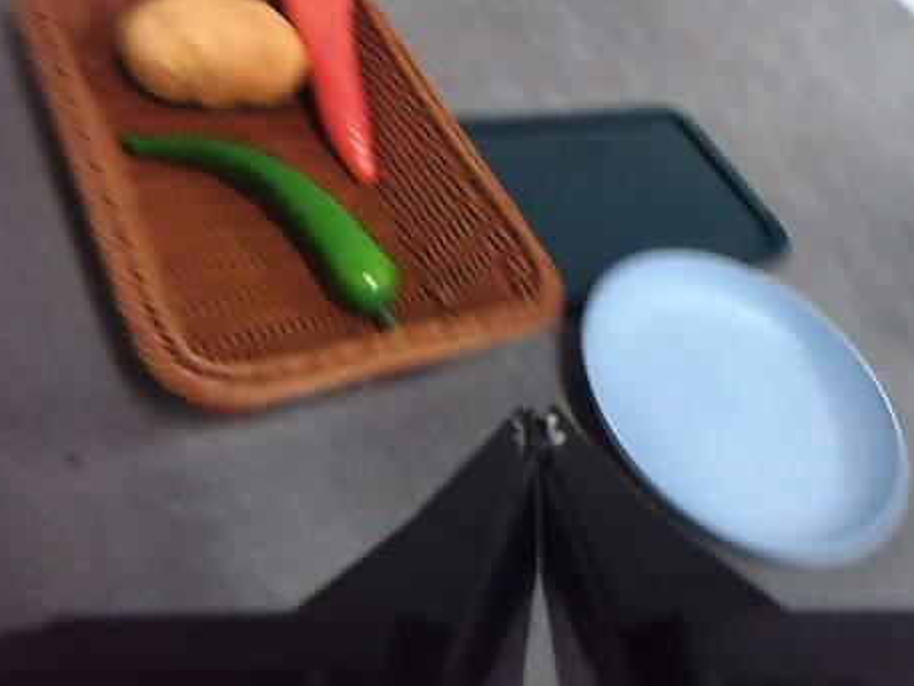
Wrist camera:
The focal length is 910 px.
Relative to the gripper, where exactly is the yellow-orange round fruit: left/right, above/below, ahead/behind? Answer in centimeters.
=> 16.7 left, 0.8 up and 36.3 forward
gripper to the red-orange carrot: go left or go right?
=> left
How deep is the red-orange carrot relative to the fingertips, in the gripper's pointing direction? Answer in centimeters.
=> 40.3
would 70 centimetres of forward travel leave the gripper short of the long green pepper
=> No.
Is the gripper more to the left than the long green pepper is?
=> No.
